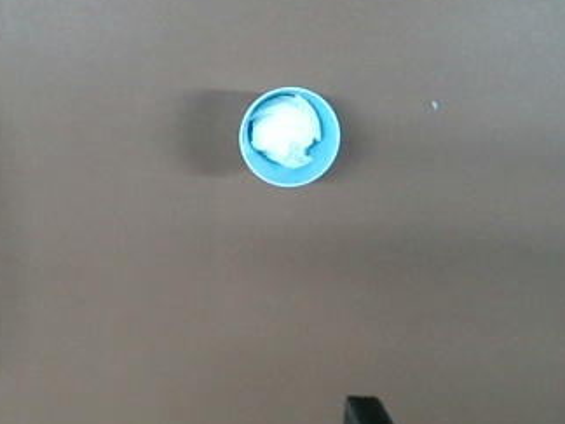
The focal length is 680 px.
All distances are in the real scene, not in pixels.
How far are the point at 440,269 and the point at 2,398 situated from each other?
434 millimetres

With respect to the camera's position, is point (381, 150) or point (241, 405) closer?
point (381, 150)

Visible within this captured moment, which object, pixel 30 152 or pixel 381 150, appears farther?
pixel 381 150

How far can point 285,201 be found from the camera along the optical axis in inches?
24.40

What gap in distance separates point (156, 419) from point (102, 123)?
0.292 meters

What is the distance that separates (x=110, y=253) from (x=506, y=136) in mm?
371

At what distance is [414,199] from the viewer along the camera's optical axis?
0.633 meters

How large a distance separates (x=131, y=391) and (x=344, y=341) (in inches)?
8.22

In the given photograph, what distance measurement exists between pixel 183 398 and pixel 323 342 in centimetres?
14.4

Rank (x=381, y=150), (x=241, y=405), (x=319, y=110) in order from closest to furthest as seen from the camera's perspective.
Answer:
1. (x=319, y=110)
2. (x=381, y=150)
3. (x=241, y=405)

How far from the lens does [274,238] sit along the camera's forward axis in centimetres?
62.7

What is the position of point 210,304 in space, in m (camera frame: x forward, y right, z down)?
(0.634, -0.069, 0.086)

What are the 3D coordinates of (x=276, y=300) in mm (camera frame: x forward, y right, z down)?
(641, -7, 82)

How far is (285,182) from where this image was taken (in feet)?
1.751

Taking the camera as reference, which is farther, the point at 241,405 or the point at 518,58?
the point at 241,405

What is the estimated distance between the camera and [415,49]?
0.601 m

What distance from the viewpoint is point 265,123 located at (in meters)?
0.565

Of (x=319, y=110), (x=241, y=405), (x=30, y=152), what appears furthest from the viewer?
(x=241, y=405)

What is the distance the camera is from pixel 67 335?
2.051 ft

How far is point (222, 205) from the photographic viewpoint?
61.3 centimetres

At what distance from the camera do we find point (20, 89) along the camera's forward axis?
567 millimetres

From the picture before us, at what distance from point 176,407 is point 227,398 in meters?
0.050

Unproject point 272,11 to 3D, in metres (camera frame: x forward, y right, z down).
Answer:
(0.578, -0.009, -0.173)
